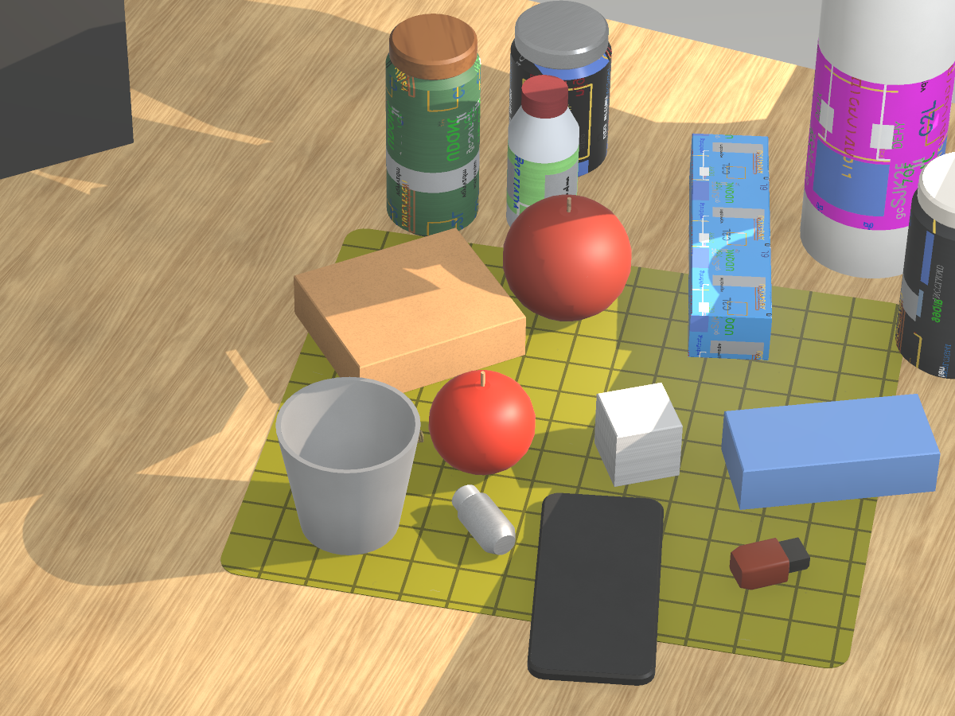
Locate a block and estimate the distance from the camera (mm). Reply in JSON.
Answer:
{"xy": [829, 451], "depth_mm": 2002}

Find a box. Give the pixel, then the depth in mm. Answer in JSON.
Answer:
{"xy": [729, 247], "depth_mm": 2143}

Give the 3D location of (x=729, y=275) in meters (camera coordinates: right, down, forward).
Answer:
(0.160, -0.052, 2.122)

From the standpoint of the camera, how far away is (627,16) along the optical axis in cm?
357.1

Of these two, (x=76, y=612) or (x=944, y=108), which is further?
(x=944, y=108)

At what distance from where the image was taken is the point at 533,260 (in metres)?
2.10

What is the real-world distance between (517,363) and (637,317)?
9.0 cm

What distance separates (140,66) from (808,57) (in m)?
1.31

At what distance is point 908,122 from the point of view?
2.10 meters

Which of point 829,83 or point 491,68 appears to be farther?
point 491,68

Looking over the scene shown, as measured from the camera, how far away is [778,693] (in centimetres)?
189.5

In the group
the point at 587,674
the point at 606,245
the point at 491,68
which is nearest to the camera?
the point at 587,674

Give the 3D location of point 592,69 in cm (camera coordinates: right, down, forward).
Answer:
(7.5, -18.9, 219.9)

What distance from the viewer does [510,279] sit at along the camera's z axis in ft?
6.95

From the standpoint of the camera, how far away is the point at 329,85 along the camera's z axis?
91.88 inches

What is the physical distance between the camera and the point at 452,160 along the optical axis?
2.16 m

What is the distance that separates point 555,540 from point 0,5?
1.477 feet

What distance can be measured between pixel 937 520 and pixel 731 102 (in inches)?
17.04

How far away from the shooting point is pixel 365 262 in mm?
2133
